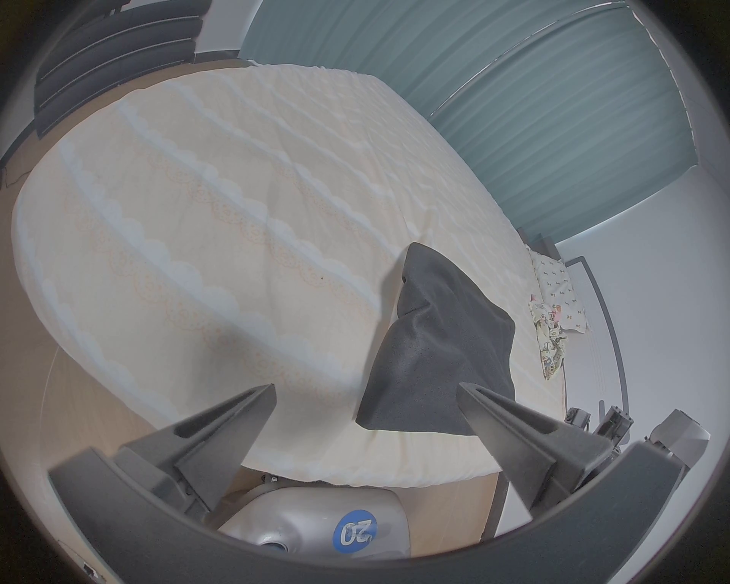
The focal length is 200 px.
Checking: how far is the spot at (284, 411) from my camera right now? (in millimeters)
Approximately 111mm
How far into the scene is the spot at (368, 187), counting from the camera? (in millimeters)
Approximately 243mm
Depth order question: does the spot at (306, 382) come after the spot at (487, 394) going away from the camera? Yes or no?
Yes
Roughly how far is the spot at (368, 187) from the spot at (487, 394) in the actual scene? (in millimeters)
Approximately 255mm
In terms of distance from the camera, does the spot at (279, 122) exceed the spot at (298, 466)? Yes or no?
Yes
How far does the camera sit from the spot at (480, 257)? (in millimeters)
Approximately 423mm
What's the length of the vector from the spot at (284, 411) to the spot at (298, 466)? (in millimeters)
Approximately 45mm
Tell me how far it is between the spot at (306, 382) and the spot at (480, 257). (in millimeters)
Approximately 456mm
